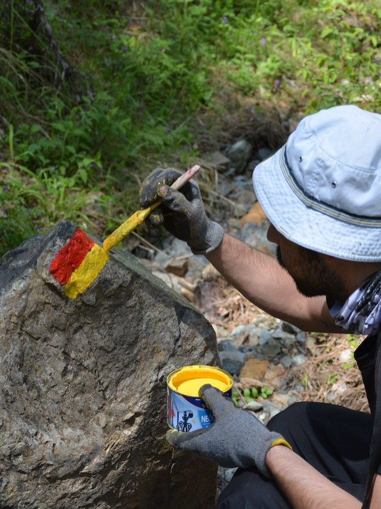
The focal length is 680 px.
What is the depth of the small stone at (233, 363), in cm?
361.9
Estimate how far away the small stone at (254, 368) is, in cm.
359.8
